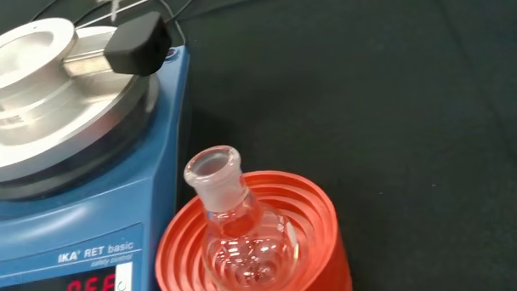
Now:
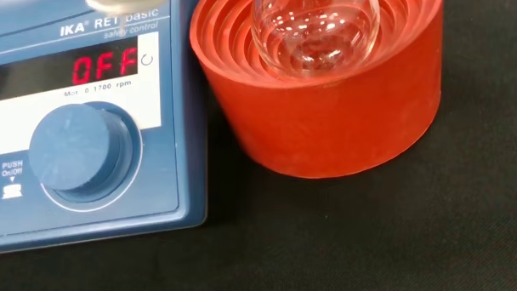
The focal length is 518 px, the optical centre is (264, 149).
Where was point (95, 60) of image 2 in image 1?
[84, 284]
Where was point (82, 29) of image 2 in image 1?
[75, 257]
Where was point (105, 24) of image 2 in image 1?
[93, 254]
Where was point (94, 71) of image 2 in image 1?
out of view
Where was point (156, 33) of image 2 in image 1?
[130, 263]
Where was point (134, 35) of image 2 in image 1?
[114, 264]
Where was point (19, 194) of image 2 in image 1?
out of view
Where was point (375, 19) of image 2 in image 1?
[293, 248]
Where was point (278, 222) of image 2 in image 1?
out of view
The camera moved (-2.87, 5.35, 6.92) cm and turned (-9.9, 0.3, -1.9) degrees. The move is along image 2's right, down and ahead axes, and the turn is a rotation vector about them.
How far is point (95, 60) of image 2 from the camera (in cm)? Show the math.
Match in image 1: (84, 284)
Lens distortion: small
With the camera's turn undone = (84, 284) rotated by (9.9, -0.3, 1.9) degrees = (83, 186)
Disparity in y = 186 - 60 = 126 px
Pixels from centre = 186 - 149 = 37 px
Depth = (focal length · move down - pixels from centre · move ahead) / disparity = (518 · 5.35 - 37 · 6.92) / 126 = (2771.3 - 256.04) / 126 = 2515.26 / 126 = 20.0 cm
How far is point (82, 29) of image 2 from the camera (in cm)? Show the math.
Match in image 1: (75, 257)
Lens distortion: small
With the camera's turn undone = (75, 257) rotated by (9.9, -0.3, 1.9) degrees = (74, 160)
Disparity in y = 160 - 29 = 131 px
Pixels from centre = 160 - 149 = 11 px
Depth = (focal length · move down - pixels from centre · move ahead) / disparity = (518 · 5.35 - 11 · 6.92) / 131 = (2771.3 - 76.12) / 131 = 2695.18 / 131 = 20.6 cm
